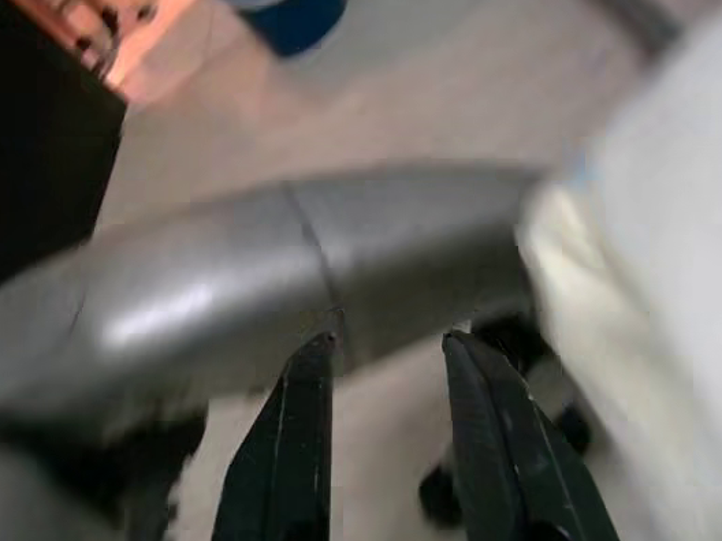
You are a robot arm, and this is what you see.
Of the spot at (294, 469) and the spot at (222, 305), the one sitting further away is the spot at (222, 305).
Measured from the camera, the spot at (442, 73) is 90 centimeters away.
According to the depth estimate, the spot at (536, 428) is 8 centimeters from the camera.
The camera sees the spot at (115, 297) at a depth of 20 centimeters.
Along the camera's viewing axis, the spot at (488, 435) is 8 centimeters out.
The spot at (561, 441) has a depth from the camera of 8 centimeters.
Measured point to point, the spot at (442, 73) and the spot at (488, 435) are 90 centimeters apart.
